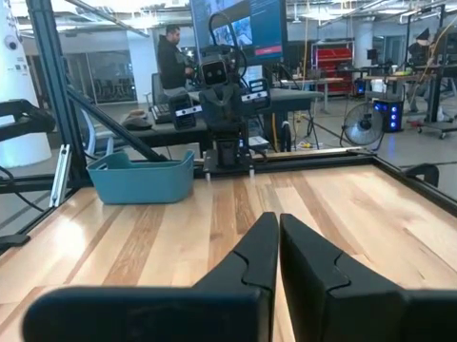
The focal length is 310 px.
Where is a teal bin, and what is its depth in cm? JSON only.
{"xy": [130, 181], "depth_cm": 61.2}
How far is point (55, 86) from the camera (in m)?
0.663
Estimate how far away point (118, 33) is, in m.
4.112
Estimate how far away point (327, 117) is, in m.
4.373
